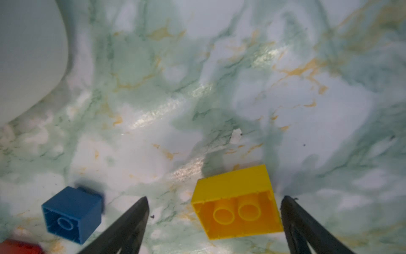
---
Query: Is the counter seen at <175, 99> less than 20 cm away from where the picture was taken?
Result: yes
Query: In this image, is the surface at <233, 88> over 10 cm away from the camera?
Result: no
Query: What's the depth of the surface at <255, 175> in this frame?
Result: about 8.5 cm
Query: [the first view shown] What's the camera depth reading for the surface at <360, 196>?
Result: about 9.5 cm
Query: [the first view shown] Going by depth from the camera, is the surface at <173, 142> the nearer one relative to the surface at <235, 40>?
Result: no
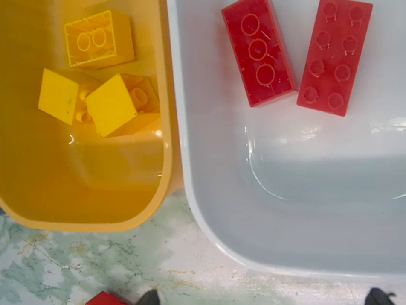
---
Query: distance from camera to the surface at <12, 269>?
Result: about 35.1 cm
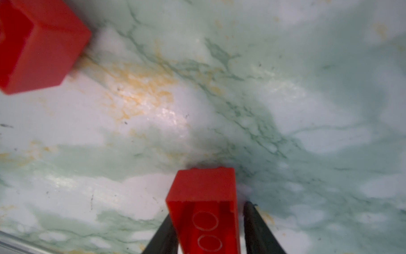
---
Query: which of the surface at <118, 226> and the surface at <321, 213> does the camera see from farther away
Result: the surface at <118, 226>
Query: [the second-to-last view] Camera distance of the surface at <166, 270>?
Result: about 26.2 cm
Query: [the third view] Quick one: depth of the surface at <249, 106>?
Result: about 7.1 cm
